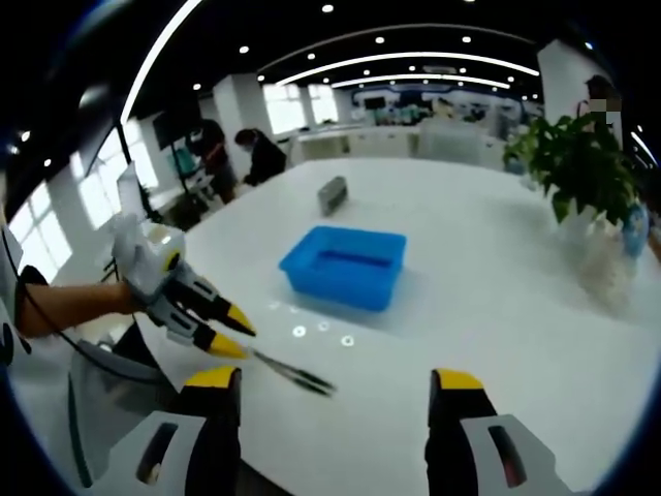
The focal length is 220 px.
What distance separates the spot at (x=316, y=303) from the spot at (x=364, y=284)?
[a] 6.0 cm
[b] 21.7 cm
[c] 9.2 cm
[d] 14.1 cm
c
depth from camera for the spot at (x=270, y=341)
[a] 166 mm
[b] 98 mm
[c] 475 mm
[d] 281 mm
d
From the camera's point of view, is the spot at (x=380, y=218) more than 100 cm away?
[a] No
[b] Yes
a
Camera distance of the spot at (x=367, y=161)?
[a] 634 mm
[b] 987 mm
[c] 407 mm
b
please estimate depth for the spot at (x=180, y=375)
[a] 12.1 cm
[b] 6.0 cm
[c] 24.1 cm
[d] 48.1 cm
c
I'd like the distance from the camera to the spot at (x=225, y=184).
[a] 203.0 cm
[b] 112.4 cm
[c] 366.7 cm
a
